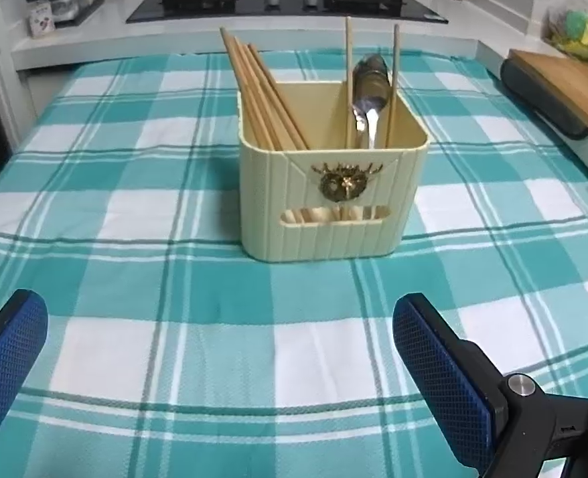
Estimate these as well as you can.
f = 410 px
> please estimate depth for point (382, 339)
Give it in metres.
0.341 metres
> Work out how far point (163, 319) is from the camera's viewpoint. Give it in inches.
13.2 inches
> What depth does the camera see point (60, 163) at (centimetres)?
48.0 centimetres
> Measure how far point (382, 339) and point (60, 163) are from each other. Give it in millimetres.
447 millimetres
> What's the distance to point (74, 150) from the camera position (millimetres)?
503 millimetres
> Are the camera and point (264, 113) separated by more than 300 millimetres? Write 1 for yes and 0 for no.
1
